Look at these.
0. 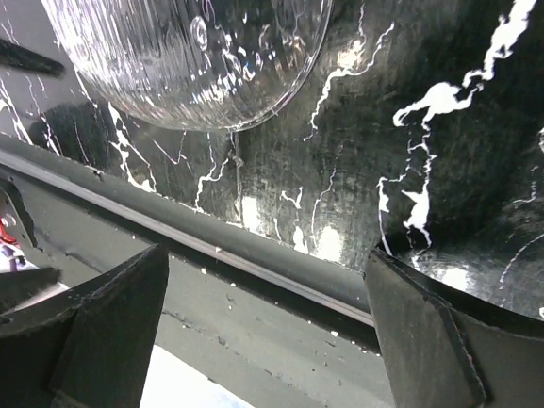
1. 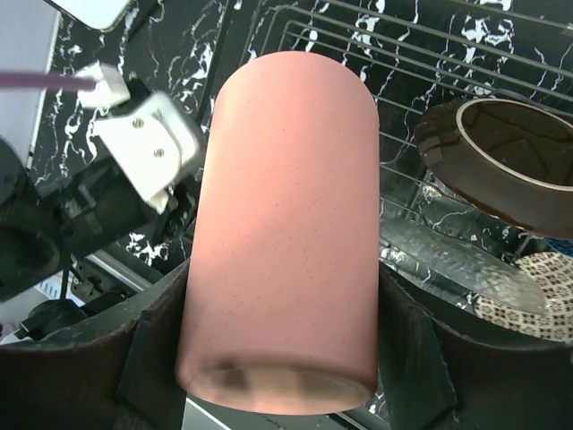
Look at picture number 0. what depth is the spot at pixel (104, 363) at ~91 millimetres
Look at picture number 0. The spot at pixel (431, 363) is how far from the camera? ~88 millimetres
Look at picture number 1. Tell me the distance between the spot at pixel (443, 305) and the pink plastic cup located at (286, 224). ~49 millimetres
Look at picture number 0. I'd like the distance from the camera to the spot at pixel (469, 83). ~104 millimetres
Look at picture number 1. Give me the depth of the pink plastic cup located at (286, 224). ~108 millimetres
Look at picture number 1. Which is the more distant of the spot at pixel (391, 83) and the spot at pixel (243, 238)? The spot at pixel (391, 83)
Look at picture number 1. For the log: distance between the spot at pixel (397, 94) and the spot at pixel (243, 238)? ~315 millimetres
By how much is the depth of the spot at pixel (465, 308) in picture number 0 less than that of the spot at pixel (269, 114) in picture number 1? 43 millimetres
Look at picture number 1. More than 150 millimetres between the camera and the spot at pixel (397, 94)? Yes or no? Yes
